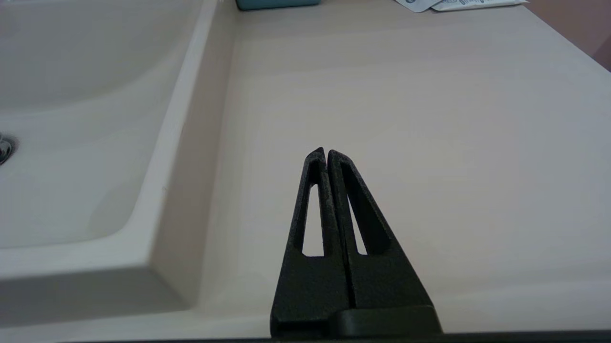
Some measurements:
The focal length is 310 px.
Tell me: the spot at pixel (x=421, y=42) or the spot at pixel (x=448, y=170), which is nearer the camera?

the spot at pixel (x=448, y=170)

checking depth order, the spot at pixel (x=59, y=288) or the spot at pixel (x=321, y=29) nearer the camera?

the spot at pixel (x=59, y=288)

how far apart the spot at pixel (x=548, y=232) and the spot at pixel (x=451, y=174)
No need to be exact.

3 inches

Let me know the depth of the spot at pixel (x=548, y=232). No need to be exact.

8 inches

